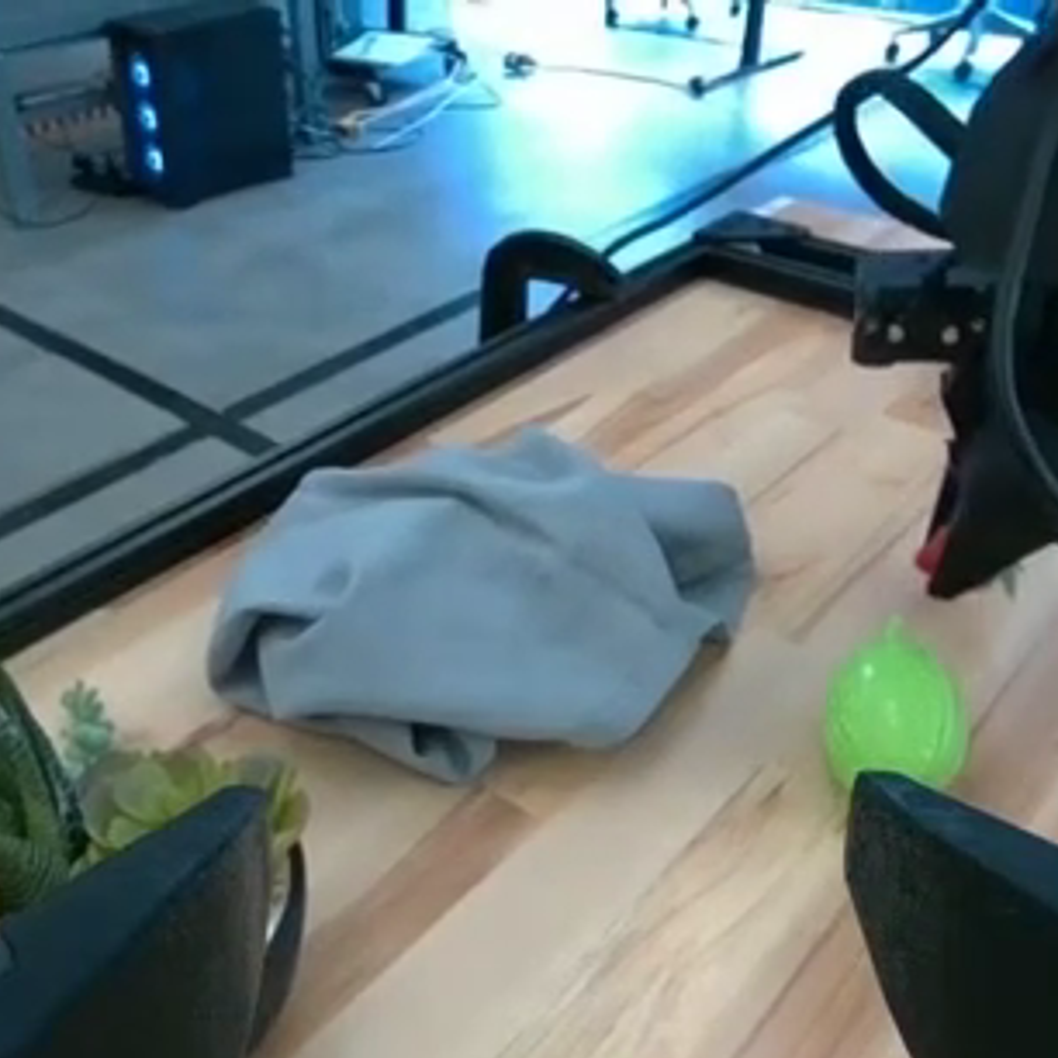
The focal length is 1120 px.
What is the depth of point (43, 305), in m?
2.899
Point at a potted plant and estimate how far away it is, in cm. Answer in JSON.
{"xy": [5, 807], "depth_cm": 28.2}
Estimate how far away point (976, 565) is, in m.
0.450
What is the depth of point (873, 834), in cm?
10.0
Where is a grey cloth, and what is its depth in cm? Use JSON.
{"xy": [482, 592], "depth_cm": 42.7}
